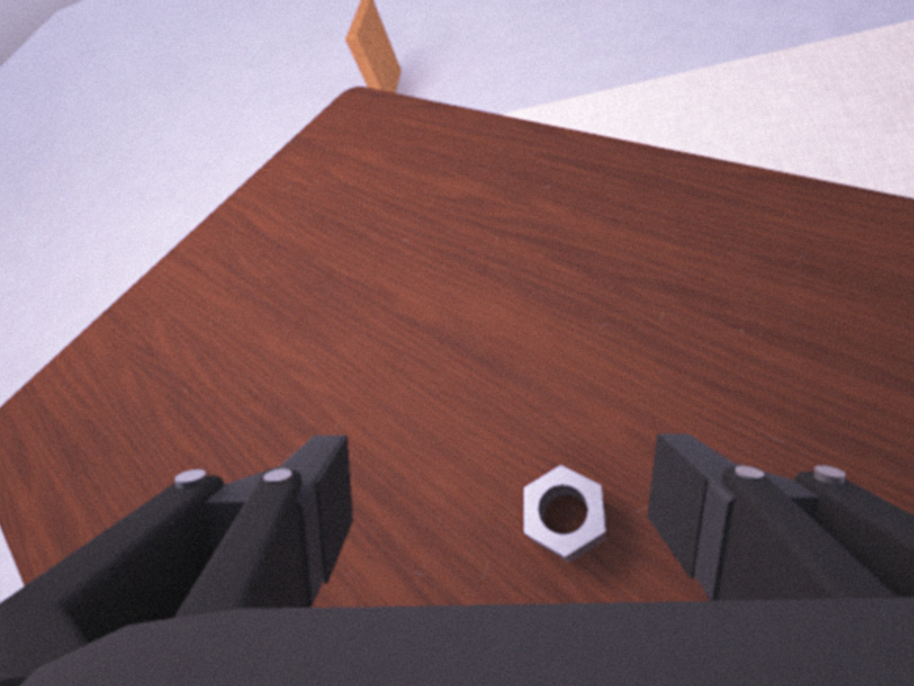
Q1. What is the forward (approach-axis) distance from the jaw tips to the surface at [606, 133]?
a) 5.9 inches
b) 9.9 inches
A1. b

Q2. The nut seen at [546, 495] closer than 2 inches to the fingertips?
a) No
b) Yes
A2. a

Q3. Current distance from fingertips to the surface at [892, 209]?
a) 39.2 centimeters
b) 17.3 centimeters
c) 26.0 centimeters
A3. c

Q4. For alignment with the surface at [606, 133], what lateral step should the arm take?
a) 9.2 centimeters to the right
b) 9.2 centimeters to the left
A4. a

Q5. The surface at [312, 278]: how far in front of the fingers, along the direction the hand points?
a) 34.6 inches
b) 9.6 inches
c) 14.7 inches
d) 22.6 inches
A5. b

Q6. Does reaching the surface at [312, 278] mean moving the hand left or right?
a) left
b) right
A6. a

